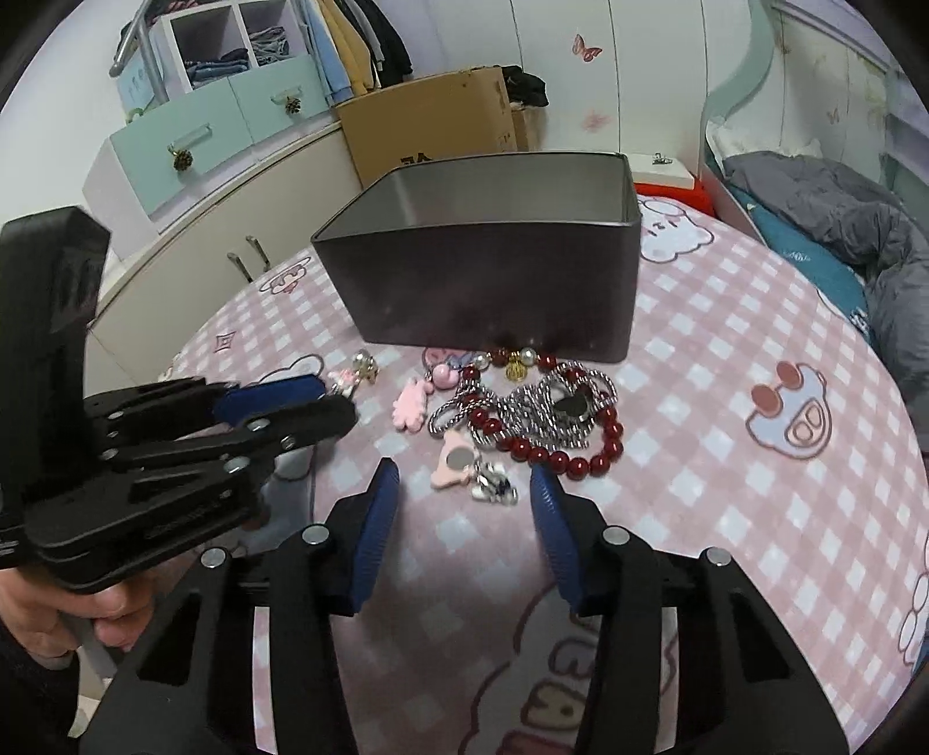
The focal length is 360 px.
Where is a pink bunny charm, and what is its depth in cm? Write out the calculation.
Pixel: (411, 402)
Endpoints: (403, 428), (419, 378)
Span in the image = sqrt((419 - 403)**2 + (428 - 378)**2) = 52 px
Physical span ~ 2.4 cm
Distance from the camera = focal length * physical span / span in the image = 360 * 2.4 / 52 = 16.6 cm
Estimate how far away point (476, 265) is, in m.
0.134
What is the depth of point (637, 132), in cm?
113.4
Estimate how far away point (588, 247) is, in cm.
11.2
